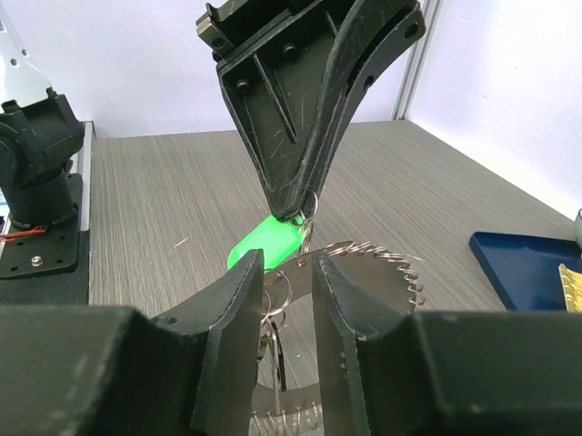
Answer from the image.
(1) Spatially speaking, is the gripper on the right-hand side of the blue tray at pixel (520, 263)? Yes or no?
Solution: No.
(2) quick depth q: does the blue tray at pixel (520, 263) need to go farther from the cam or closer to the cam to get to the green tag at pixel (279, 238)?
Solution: Closer.
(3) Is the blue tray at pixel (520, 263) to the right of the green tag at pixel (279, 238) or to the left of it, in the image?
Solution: Right.
